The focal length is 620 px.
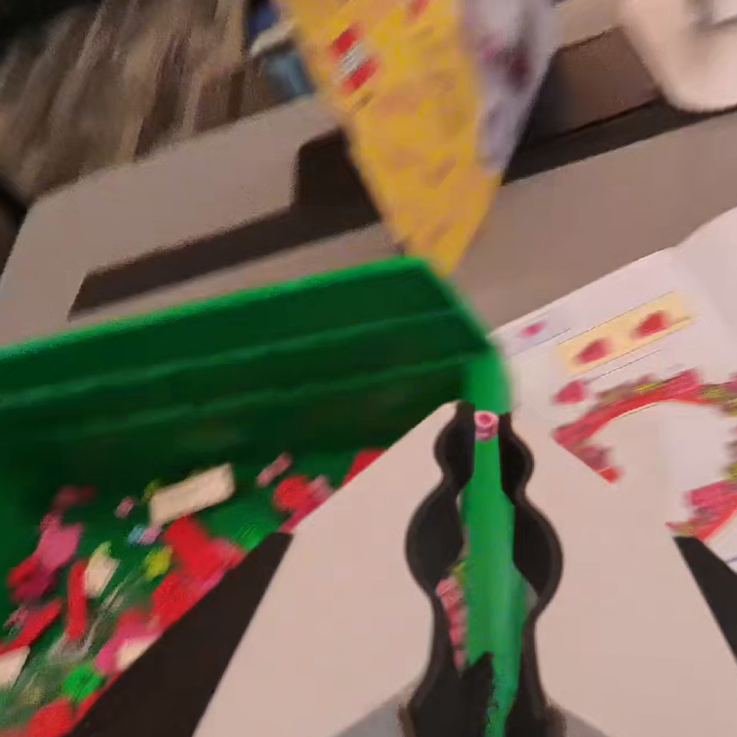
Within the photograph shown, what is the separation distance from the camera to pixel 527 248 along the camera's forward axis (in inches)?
14.37

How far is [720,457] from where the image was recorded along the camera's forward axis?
0.235m

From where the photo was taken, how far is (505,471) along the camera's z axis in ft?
0.393

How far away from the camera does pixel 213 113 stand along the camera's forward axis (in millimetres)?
2643

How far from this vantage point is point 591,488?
0.099 m

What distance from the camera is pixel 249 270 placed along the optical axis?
0.463 m

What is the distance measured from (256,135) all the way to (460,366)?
37.8 centimetres

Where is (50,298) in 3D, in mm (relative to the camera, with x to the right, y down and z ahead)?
(-233, -42, 545)

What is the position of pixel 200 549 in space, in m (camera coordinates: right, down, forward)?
(-0.079, 0.093, 0.315)

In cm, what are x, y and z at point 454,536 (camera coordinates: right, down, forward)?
(1.6, 3.0, 10.3)

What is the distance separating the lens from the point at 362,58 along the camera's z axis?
0.975 ft

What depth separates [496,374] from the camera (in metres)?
0.253

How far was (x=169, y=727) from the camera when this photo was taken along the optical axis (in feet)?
0.218
